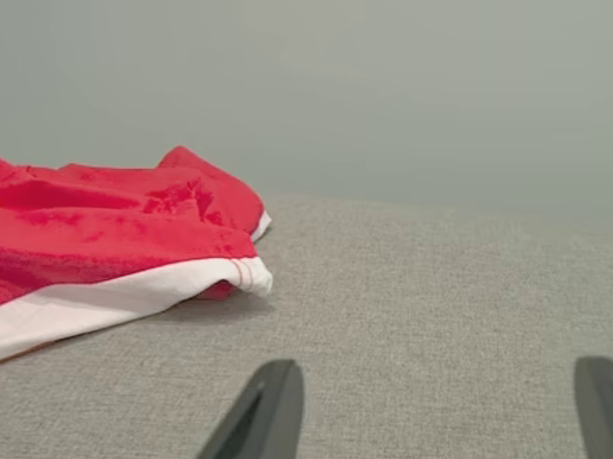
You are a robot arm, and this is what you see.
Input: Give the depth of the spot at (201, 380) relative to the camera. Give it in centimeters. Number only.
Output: 29.3
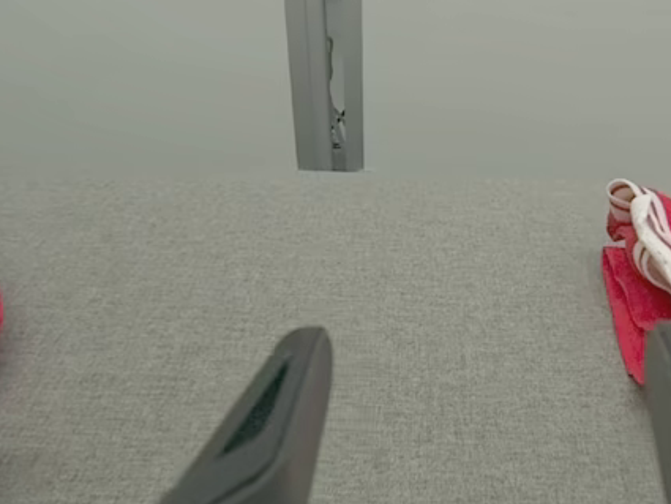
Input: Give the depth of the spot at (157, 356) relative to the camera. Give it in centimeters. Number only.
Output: 31.0
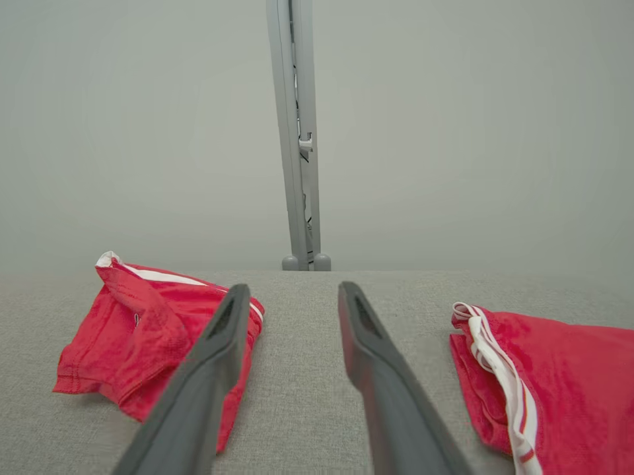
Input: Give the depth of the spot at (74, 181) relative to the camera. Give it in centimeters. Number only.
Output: 72.0
